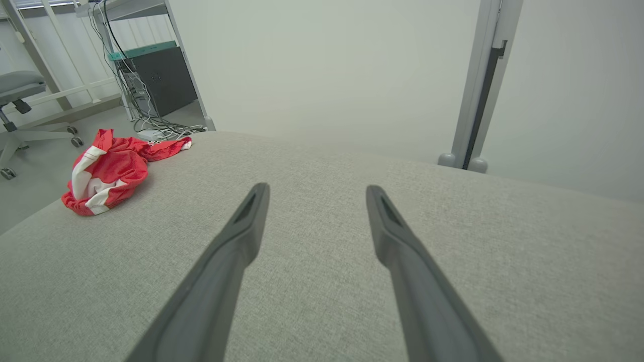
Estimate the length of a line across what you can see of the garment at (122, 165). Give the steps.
Physical size: about 9.3 cm
Edge pixels: (96, 134), (138, 185)
Size in the image = sqrt((138 - 96)^2 + (185 - 134)^2) = 66 px
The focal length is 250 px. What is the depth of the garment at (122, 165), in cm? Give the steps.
Distance from the camera = focal length * physical size / size in the image = 250 * 9.3 / 66 = 35.2 cm
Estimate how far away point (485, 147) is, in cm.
57.0
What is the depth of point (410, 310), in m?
0.06
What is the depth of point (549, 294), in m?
0.18
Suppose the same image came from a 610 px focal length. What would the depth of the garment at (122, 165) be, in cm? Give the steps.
Distance from the camera = focal length * physical size / size in the image = 610 * 9.3 / 66 = 86.0 cm
